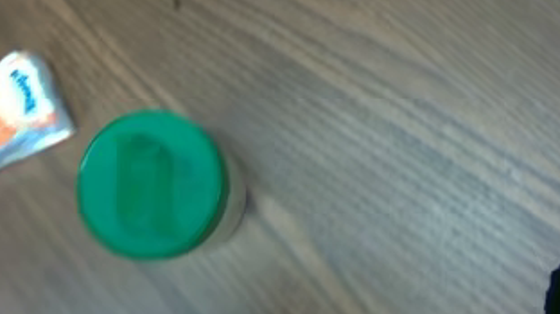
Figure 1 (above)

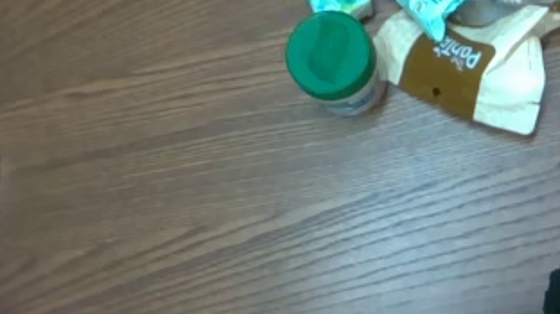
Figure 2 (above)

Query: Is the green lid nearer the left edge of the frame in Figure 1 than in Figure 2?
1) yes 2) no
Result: 1
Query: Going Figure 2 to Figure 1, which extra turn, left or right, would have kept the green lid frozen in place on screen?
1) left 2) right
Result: 1
